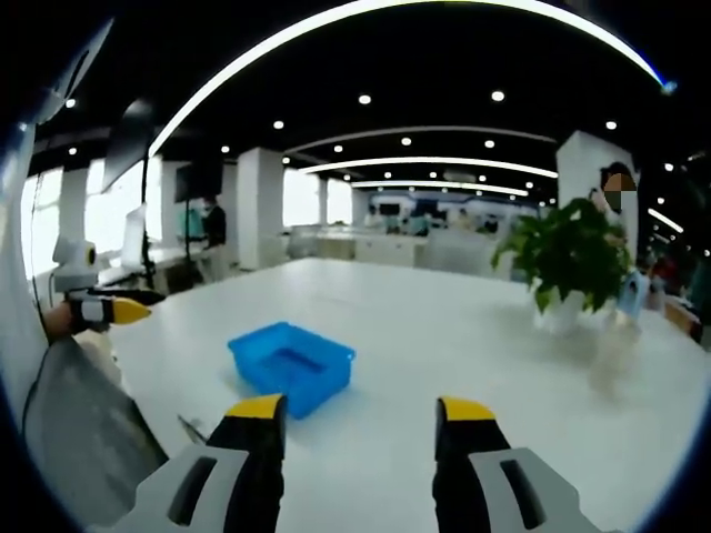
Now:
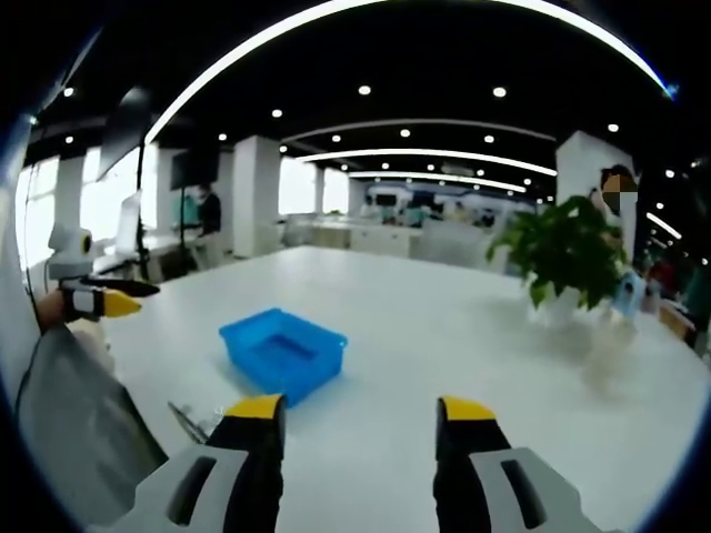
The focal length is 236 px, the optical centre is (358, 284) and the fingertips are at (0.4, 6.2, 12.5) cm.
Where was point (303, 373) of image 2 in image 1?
[312, 386]
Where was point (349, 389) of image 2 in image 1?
[356, 401]
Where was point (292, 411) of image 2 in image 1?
[300, 422]
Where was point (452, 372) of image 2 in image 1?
[457, 380]
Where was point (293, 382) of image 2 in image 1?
[302, 395]
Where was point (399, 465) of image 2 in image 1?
[403, 474]
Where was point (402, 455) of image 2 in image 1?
[407, 464]
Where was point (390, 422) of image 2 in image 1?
[396, 432]
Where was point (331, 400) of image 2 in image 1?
[339, 412]
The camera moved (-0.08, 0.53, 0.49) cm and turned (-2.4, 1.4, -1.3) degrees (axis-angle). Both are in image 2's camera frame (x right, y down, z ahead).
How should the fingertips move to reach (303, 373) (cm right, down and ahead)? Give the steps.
In image 1: (312, 386)
Lens distortion: small
With the camera's turn undone = (312, 386) rotated by (2.4, -1.4, 1.3) degrees = (305, 374)
Parallax in x = 305 − 303 = 2 px, too small to triangulate
Estimated depth ≈ 25.7 cm
Right of the camera ≈ -6.4 cm
Down from the camera ≈ 10.5 cm
From the fingertips = (right, down, depth) − fingertips = (-6.4, 10.5, 25.7) − (0.4, 6.2, 12.5) = (-6.8, 4.3, 13.2) cm
Would the fingertips close on that exact spot? no
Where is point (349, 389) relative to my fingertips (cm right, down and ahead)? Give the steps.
In image 1: (356, 401)
Lens distortion: small
With the camera's turn undone = (356, 401) rotated by (2.4, -1.4, 1.3) degrees = (348, 389)
Parallax in x = 348 − 349 = -1 px, too small to triangulate
Estimated depth ≈ 29.5 cm
Right of the camera ≈ -1.3 cm
Down from the camera ≈ 14.1 cm
From the fingertips = (right, down, depth) − fingertips = (-1.3, 14.1, 29.5) − (0.4, 6.2, 12.5) = (-1.7, 7.9, 17.0) cm
Would the fingertips close on that exact spot? no
